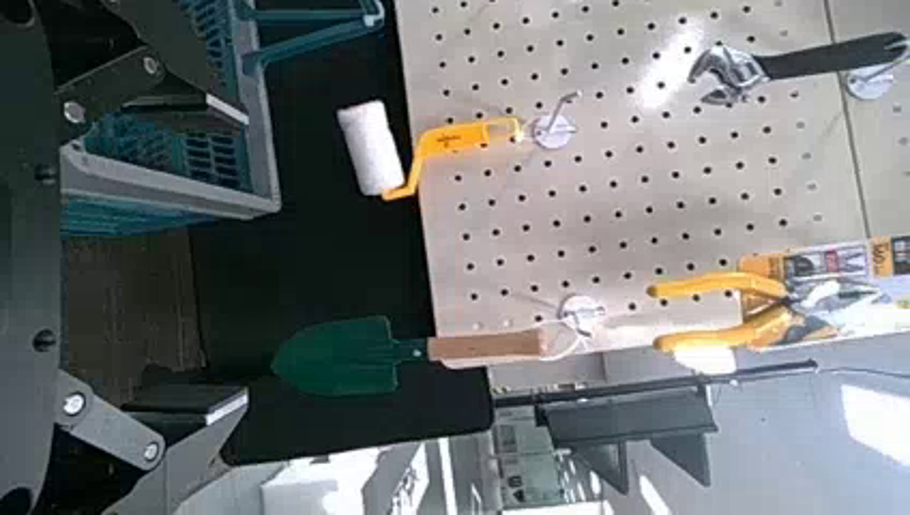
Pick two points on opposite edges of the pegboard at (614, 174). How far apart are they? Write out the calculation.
Real span: about 39.0 cm
Opposite edges: (426, 174), (853, 174)
Span in pixels = 853 - 426 = 427 px
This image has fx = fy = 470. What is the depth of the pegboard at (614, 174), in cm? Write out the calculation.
Distance from the camera = focal length * real span / span in pixels = 470 * 39.0 / 427 = 42.9 cm
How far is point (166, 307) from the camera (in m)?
0.464
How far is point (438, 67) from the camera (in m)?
0.461
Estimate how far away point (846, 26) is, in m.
0.421
